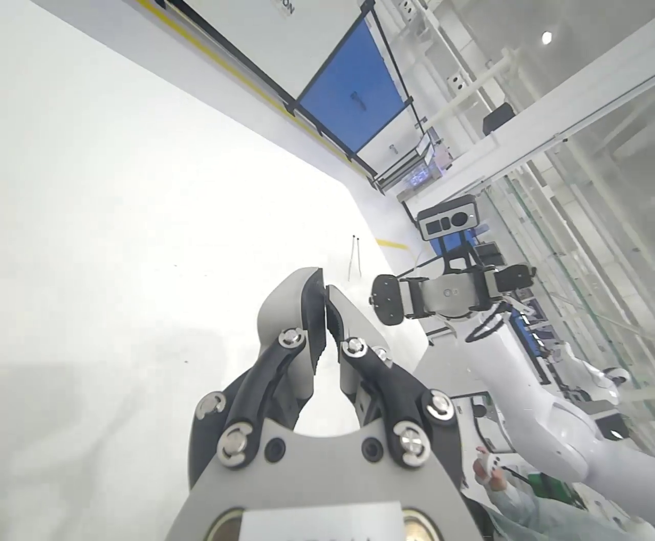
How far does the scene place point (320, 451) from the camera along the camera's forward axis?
0.195 feet

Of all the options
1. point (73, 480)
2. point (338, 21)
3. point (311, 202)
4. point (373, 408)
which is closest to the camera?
point (373, 408)

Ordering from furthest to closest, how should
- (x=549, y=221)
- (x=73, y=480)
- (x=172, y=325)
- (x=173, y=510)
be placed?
(x=549, y=221)
(x=172, y=325)
(x=173, y=510)
(x=73, y=480)

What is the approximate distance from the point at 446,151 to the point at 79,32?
168.30 inches

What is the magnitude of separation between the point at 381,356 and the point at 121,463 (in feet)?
0.588

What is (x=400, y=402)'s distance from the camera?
69 millimetres

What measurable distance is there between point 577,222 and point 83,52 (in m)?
5.148

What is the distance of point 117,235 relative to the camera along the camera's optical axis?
19.5 centimetres

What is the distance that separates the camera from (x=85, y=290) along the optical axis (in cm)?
16.4

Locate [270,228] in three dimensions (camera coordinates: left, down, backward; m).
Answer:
(0.085, -0.091, -0.360)

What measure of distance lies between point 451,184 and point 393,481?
4180mm

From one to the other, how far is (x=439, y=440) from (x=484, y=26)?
5.307 meters

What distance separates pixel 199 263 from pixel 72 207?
0.327 ft

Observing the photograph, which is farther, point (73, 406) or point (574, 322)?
point (574, 322)

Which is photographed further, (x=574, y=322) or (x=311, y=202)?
(x=574, y=322)

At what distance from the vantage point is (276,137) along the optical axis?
73.61 inches

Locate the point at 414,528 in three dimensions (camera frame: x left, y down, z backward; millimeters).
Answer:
(-19, 51, -47)

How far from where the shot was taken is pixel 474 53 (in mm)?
3294

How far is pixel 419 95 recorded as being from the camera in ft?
11.705

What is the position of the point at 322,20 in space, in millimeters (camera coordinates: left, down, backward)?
(18, -2016, -1713)

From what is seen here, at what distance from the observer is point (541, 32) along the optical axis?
260.1 centimetres

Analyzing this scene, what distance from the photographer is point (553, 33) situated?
97.73 inches

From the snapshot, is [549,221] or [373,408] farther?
[549,221]
